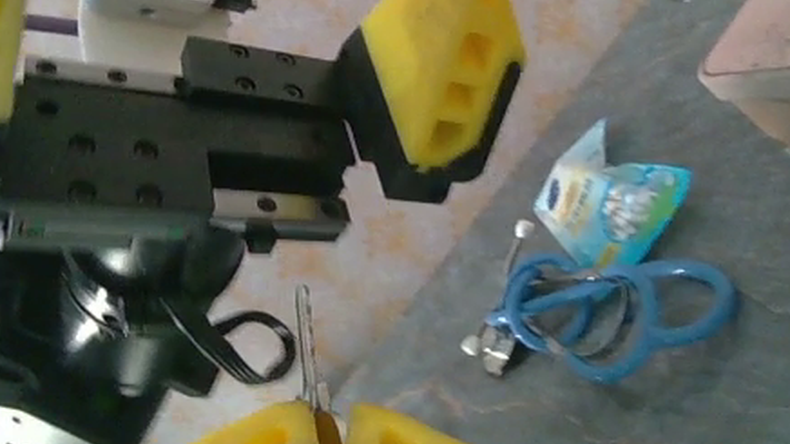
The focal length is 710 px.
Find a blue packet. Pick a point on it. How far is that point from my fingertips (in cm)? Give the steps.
Where the fingertips would meet: pixel (341, 441), depth ≈ 9.3 cm
Blue packet: pixel (607, 212), depth ≈ 45.7 cm
Forward = object depth - fingertip depth = 45.7 - 9.3 = 36.4 cm
Right of the fingertips ≈ 17.3 cm
Down from the fingertips ≈ -1.1 cm
Straight-line distance = sqrt(forward^2 + right^2 + down^2) = sqrt(36.4^2 + 17.3^2 + (-1.1)^2) = 40.3 cm
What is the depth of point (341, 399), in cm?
66.6
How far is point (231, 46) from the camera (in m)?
0.222
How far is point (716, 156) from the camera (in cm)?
43.1
